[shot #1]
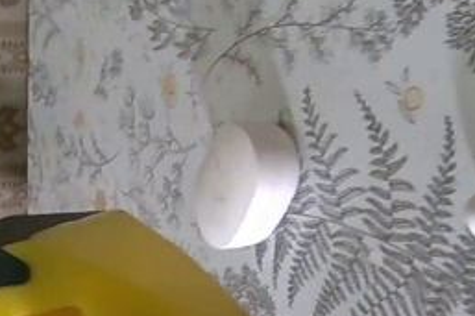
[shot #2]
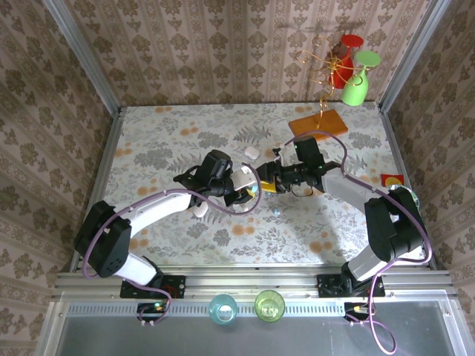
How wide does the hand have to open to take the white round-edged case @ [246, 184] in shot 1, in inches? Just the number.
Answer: 1.7
